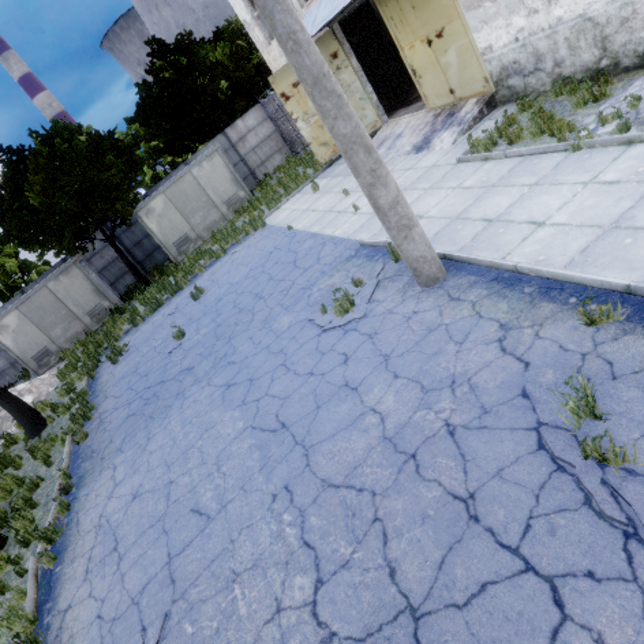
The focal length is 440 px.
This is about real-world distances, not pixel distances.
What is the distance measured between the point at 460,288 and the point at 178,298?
1253 cm

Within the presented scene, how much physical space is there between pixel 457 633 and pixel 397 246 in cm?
510

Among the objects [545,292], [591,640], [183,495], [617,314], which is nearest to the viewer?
[591,640]

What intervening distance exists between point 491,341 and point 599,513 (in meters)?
2.39

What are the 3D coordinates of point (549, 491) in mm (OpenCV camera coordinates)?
(1916, 1449, 4009)

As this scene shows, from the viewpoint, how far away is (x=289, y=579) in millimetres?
4660

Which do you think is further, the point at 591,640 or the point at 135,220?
the point at 135,220

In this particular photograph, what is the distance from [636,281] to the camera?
5051mm

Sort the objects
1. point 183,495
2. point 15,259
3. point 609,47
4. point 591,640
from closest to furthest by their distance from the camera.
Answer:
point 591,640 → point 183,495 → point 609,47 → point 15,259

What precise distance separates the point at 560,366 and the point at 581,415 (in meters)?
0.77

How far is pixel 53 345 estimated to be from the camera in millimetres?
20611

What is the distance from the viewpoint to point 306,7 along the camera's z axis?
51.0ft

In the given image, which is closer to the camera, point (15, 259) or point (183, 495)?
point (183, 495)

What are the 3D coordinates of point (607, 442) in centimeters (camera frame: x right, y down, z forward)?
(242, 103, 407)

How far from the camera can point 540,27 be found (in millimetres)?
10017

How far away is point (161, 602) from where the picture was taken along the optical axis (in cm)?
534

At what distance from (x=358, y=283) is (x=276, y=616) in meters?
5.73

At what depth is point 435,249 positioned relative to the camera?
7.99 metres

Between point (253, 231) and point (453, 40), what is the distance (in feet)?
30.9

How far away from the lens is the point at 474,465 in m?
4.56

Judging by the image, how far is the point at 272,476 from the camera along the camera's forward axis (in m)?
6.00

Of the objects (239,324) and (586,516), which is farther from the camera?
(239,324)

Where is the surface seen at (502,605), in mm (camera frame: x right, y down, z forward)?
(1352, 2153, 3548)
